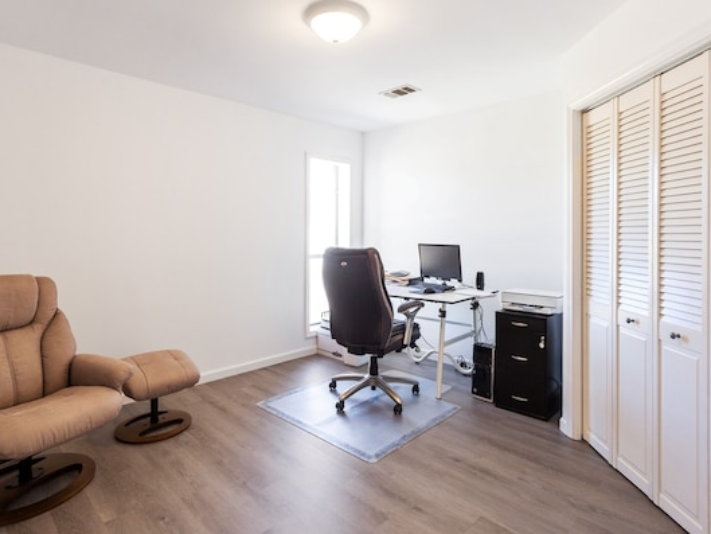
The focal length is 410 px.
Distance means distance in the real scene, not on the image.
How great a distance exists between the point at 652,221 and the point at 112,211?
3.56 m

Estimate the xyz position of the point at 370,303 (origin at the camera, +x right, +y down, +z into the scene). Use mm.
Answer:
(108, 264, 2996)

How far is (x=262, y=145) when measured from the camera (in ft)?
13.4

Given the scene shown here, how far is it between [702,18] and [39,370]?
373cm

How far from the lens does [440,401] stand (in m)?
3.32

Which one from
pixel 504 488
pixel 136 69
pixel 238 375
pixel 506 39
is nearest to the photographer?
pixel 504 488

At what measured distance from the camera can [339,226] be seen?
503 centimetres

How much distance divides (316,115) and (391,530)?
12.2ft

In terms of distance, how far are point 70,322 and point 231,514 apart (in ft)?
6.46

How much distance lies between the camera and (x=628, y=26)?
210 centimetres

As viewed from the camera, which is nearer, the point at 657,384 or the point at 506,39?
the point at 657,384

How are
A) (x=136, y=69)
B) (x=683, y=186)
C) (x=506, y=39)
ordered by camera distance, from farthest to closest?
(x=136, y=69) > (x=506, y=39) > (x=683, y=186)

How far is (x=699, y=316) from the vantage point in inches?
68.3

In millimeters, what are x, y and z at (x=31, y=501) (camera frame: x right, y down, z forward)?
(-1617, 1167, 2083)

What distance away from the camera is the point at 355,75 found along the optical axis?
3190 millimetres

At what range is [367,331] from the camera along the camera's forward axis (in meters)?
3.07

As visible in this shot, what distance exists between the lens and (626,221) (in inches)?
86.9

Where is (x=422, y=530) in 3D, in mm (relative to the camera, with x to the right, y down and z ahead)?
(305, 1194, 1867)

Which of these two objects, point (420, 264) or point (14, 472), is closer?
point (14, 472)

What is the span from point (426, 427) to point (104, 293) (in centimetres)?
261

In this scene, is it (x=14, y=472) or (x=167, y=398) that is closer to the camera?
(x=14, y=472)

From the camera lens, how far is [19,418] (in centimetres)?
197

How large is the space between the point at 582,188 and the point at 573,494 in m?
1.80
